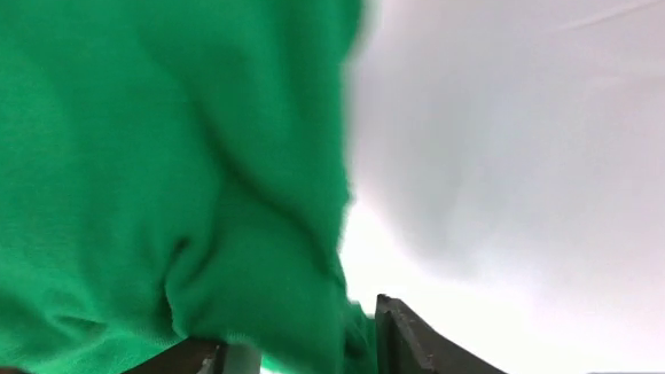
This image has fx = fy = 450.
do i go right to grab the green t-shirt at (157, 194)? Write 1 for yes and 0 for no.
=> 0
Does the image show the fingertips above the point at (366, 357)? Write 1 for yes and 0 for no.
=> 1.
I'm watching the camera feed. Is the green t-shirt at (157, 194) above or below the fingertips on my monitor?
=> The green t-shirt at (157, 194) appears above the fingertips in the frame.
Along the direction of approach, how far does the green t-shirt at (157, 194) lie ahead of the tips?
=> That'd be 0.9 cm.
